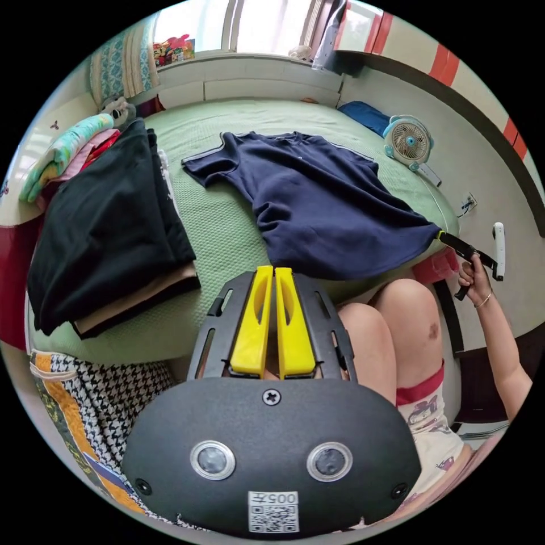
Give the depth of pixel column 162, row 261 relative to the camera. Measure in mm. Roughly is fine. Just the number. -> 201
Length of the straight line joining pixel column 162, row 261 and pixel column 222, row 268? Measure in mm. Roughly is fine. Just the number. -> 131
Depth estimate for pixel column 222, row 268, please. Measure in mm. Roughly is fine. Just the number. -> 317
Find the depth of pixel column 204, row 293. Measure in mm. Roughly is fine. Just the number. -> 294
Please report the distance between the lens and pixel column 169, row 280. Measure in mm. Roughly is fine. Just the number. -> 245
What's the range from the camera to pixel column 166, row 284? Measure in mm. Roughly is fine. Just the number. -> 243
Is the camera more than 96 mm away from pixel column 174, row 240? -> yep
